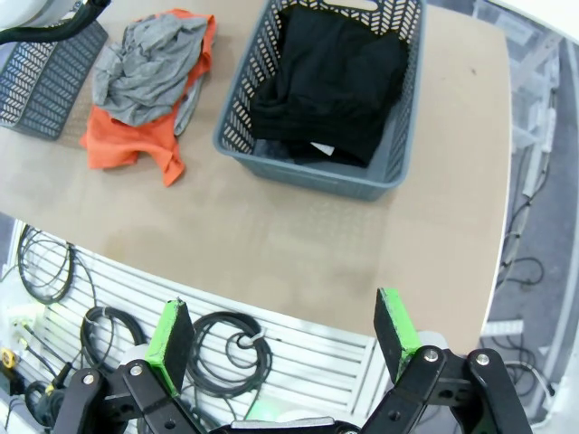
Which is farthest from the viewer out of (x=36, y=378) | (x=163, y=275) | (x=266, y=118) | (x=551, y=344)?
(x=551, y=344)

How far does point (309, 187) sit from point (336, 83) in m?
0.15

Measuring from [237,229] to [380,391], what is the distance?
39.9cm

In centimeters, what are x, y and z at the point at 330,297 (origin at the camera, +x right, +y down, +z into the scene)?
(5.7, 9.7, 44.9)

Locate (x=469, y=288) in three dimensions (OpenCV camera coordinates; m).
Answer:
(0.257, 0.089, 0.421)

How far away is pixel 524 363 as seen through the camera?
3.656 ft

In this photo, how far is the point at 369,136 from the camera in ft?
1.40

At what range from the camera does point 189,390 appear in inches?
23.73

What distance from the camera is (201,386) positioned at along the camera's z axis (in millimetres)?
588

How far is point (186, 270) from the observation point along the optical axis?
485mm

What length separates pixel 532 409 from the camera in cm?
106.8

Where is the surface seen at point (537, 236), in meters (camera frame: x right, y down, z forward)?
(1.110, 0.043, 1.182)

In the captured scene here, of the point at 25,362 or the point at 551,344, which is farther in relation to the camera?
the point at 551,344

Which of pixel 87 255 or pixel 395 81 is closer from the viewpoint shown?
pixel 395 81

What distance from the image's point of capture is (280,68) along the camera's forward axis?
15.02 inches

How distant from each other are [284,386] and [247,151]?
42.9 centimetres

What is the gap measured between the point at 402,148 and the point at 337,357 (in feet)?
1.29

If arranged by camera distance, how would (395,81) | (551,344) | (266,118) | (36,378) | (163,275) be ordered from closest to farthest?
1. (266,118)
2. (395,81)
3. (163,275)
4. (36,378)
5. (551,344)

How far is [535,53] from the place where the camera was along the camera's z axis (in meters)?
0.66

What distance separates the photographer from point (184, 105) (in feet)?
1.63

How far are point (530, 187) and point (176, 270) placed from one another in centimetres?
148.2

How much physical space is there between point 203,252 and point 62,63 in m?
0.49

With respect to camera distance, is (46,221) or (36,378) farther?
(36,378)
